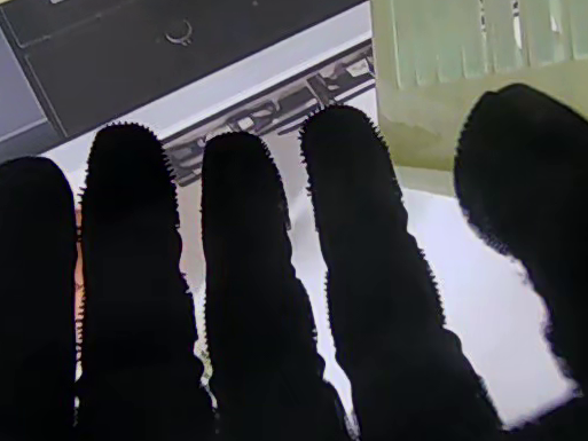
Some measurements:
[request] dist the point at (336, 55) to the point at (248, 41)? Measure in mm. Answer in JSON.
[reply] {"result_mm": 76}
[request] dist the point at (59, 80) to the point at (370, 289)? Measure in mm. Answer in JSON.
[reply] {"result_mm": 412}
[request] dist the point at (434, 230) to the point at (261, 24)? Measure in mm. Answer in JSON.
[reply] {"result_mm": 249}
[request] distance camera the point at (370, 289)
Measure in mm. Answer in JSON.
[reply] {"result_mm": 106}
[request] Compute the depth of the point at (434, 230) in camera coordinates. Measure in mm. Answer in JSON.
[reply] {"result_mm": 595}
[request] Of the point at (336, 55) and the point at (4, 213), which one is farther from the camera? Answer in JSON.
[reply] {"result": "point at (336, 55)"}
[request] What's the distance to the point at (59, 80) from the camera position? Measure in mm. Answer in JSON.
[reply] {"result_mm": 453}
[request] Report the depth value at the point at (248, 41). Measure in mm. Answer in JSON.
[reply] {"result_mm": 491}
